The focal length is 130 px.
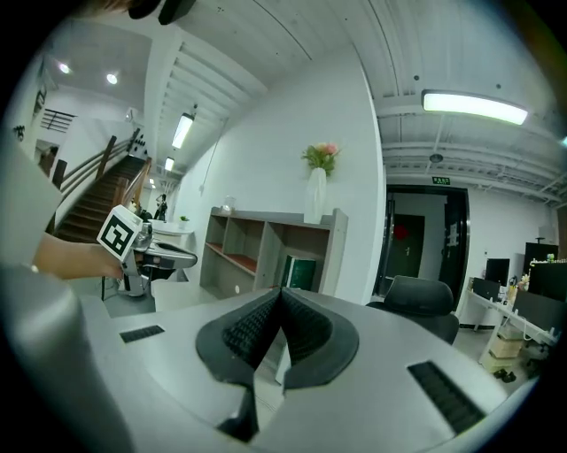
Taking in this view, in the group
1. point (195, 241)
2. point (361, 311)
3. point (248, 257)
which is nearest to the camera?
point (361, 311)

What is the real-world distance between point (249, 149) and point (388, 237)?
3.602 meters

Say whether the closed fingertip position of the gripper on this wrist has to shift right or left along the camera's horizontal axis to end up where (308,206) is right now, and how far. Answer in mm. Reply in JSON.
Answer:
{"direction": "right", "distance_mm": 94}

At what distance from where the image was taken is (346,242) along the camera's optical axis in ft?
1.423

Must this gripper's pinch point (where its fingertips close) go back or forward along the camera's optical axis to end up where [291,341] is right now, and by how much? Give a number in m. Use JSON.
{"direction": "back", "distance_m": 0.020}

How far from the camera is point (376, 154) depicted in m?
0.407

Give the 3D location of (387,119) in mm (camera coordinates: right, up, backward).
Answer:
(1346, 1364, -1204)

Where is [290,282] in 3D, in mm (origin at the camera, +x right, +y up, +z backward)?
(21, -196, -424)

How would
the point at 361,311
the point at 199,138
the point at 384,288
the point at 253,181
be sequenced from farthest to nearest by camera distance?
the point at 384,288
the point at 199,138
the point at 253,181
the point at 361,311

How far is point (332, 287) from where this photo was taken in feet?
1.267

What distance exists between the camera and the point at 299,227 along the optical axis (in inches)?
21.85

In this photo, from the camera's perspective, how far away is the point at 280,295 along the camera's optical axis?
0.103m

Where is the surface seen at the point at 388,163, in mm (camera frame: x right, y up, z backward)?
(2059, 1196, -2109)

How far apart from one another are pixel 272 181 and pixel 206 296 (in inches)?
33.23

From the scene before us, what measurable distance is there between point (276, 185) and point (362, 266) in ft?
1.813

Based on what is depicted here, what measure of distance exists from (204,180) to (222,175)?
698 mm

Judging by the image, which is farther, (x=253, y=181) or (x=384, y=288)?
(x=384, y=288)

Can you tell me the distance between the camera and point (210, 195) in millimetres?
1378

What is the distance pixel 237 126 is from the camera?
4.375 ft

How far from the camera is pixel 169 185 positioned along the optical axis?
4657 mm

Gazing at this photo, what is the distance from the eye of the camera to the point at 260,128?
0.958m

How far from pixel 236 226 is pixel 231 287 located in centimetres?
42.3

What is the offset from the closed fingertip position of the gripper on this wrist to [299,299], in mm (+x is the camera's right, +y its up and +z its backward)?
(18, -1, 18)

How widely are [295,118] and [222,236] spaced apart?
0.977 meters

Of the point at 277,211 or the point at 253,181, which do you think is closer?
the point at 277,211

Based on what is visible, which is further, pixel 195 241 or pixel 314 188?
pixel 195 241

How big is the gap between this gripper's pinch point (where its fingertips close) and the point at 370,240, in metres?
0.402
